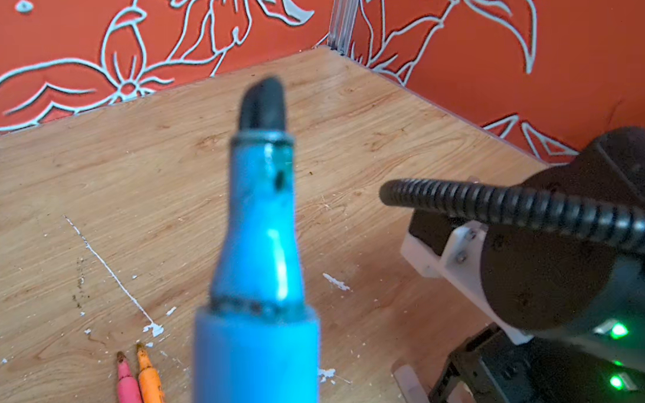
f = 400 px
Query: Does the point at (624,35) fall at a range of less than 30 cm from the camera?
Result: Nope.
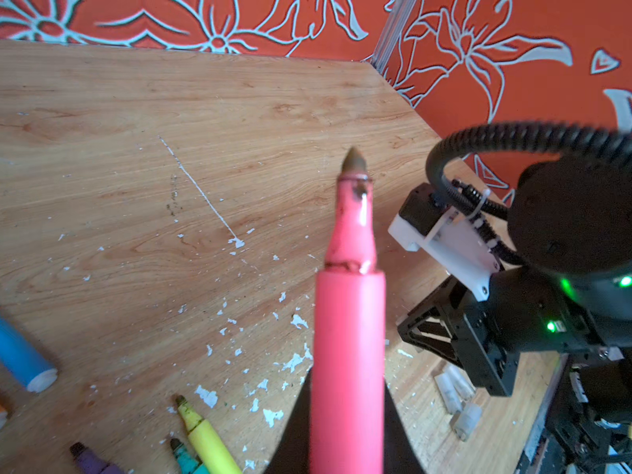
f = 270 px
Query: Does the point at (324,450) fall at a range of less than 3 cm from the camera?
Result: Nope.
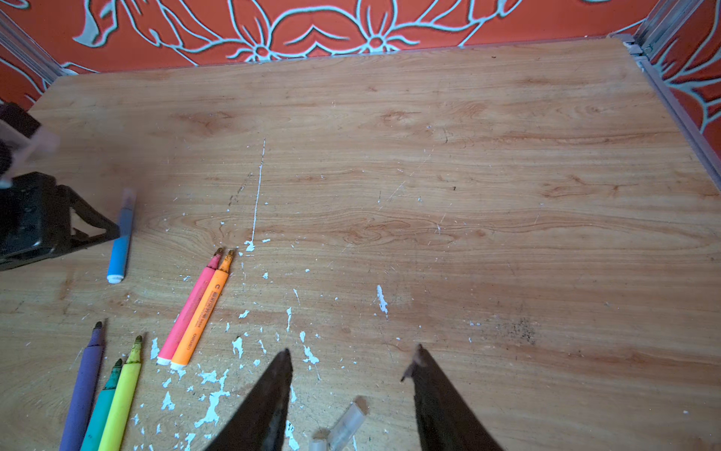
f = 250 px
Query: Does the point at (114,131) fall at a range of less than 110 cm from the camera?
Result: Yep.
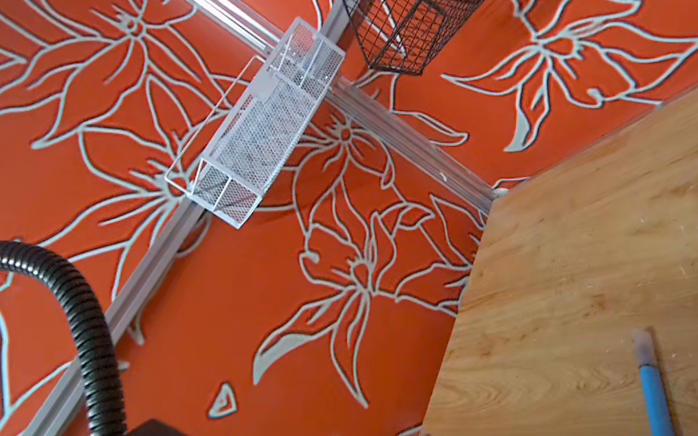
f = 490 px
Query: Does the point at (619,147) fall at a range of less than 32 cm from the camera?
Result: Nope.
